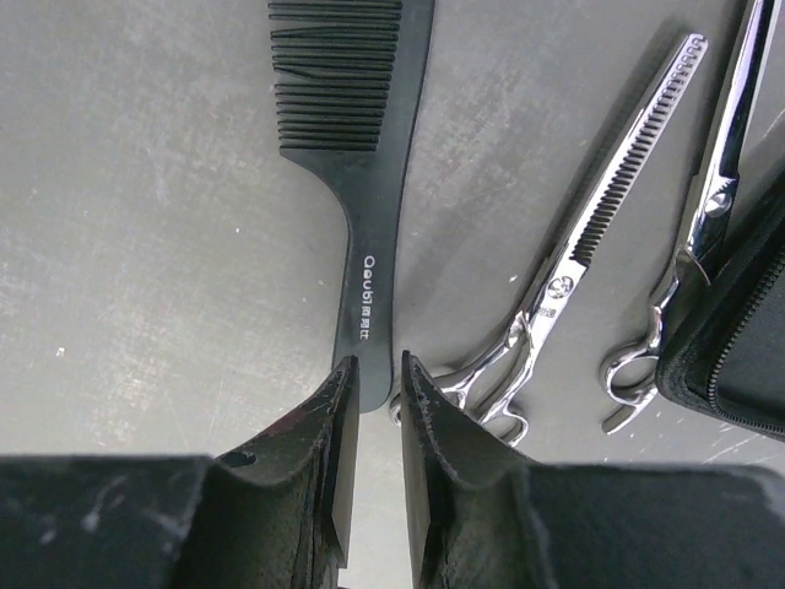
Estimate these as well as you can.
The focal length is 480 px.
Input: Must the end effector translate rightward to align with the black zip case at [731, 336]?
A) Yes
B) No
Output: A
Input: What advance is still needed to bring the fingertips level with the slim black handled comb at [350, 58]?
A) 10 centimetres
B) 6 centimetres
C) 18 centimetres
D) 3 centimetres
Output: D
